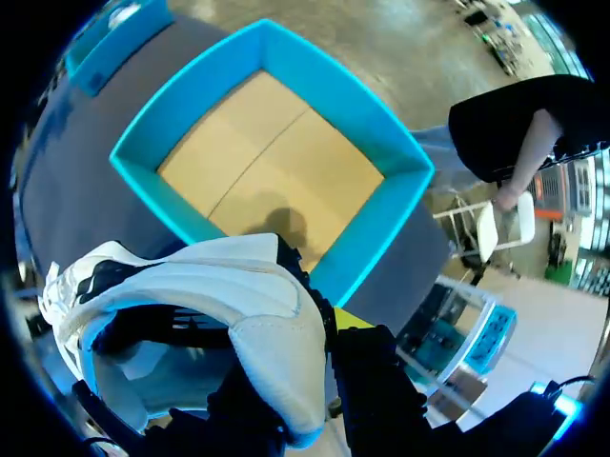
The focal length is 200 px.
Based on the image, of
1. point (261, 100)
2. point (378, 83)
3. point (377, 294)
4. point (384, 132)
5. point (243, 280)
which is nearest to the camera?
point (243, 280)

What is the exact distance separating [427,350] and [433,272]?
3.287 ft

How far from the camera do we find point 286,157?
335 millimetres

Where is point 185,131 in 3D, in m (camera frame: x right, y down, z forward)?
(-0.241, -0.185, 0.270)

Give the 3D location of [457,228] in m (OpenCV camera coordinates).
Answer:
(1.307, -0.049, 1.568)

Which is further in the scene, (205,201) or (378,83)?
(378,83)

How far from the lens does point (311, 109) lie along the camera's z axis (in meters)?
0.333

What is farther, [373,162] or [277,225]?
[373,162]

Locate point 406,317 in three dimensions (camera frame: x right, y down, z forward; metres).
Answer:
(0.237, 0.224, 0.470)

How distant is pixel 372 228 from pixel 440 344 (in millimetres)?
1277

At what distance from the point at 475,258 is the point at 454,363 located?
1.203 m

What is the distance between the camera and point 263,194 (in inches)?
13.13

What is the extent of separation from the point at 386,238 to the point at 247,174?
0.247 metres

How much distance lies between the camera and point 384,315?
17.51 inches

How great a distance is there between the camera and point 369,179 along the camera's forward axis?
1.259ft

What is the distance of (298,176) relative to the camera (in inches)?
13.62

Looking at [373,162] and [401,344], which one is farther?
[401,344]

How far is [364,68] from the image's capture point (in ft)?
3.748

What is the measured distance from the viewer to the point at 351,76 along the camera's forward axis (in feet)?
0.695

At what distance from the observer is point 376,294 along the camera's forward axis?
428 millimetres

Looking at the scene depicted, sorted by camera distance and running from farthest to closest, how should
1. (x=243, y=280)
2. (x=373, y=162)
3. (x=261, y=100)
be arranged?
1. (x=373, y=162)
2. (x=261, y=100)
3. (x=243, y=280)

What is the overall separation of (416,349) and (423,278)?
1043 millimetres

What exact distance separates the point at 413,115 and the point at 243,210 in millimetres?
1625
